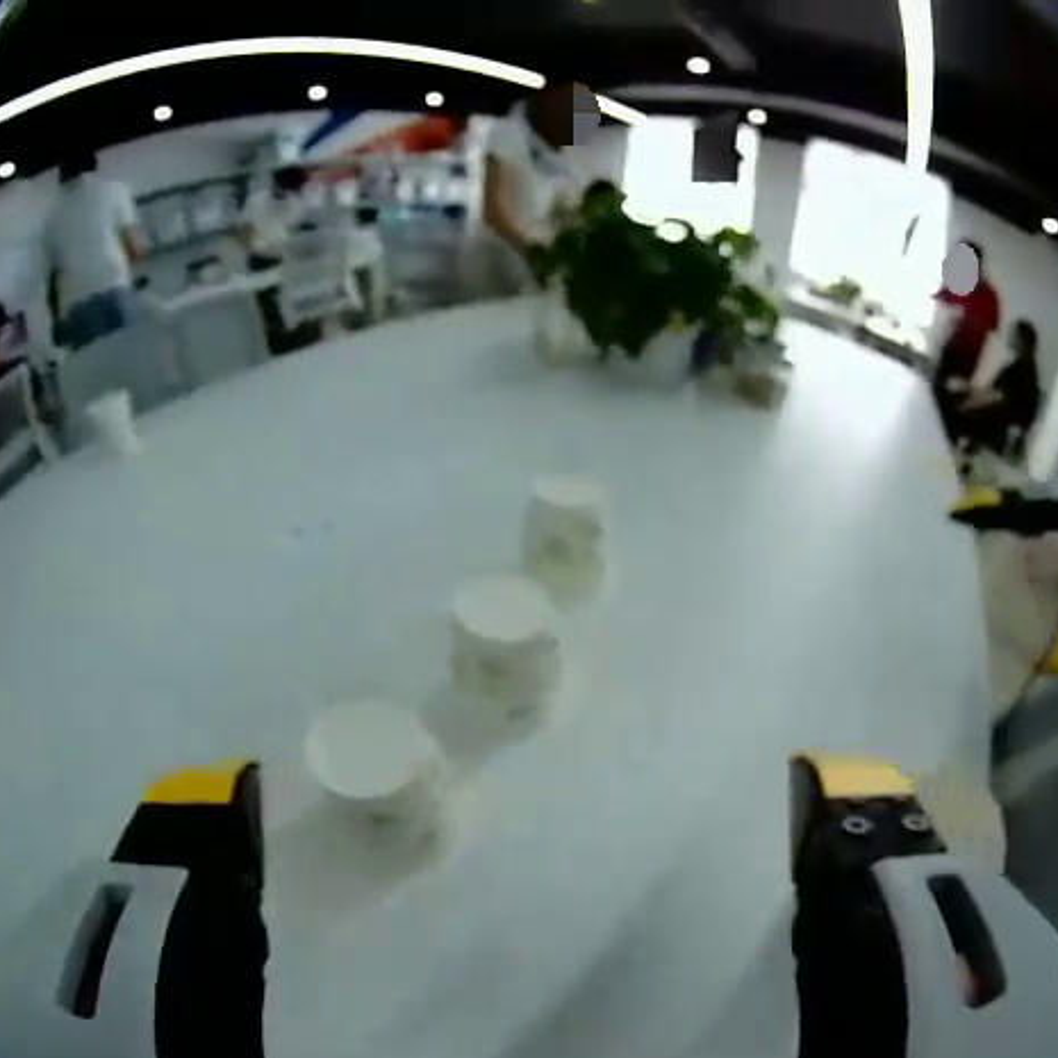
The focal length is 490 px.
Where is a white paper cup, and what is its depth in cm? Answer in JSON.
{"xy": [501, 626], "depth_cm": 23.0}
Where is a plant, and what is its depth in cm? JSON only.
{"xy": [633, 278], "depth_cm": 56.6}
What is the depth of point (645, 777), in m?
0.250
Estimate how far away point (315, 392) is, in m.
0.671
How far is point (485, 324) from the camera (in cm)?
97.8
